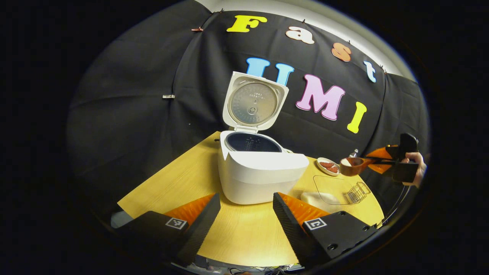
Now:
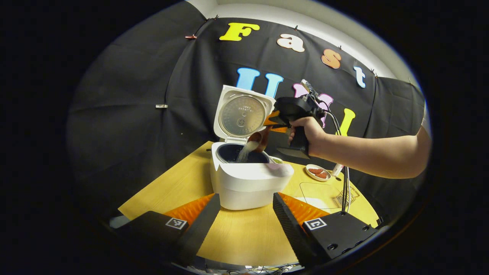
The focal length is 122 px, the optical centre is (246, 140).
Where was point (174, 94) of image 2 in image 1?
[181, 85]
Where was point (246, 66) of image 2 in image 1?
[255, 56]
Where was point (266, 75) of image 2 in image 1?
[277, 64]
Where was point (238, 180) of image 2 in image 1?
[248, 170]
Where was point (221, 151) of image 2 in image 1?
[230, 139]
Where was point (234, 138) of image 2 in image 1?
[244, 127]
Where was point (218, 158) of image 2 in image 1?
[227, 147]
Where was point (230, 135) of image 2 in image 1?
[240, 123]
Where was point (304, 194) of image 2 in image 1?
[318, 189]
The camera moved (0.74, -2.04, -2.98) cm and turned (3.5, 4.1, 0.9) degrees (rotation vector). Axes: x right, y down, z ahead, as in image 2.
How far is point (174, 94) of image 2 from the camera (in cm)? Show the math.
Match in image 1: (181, 85)
Lens distortion: too large to triangulate
Estimated depth ≈ 73.0 cm
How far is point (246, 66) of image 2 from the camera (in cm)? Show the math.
Match in image 1: (255, 56)
Lens distortion: too large to triangulate
Estimated depth ≈ 73.1 cm
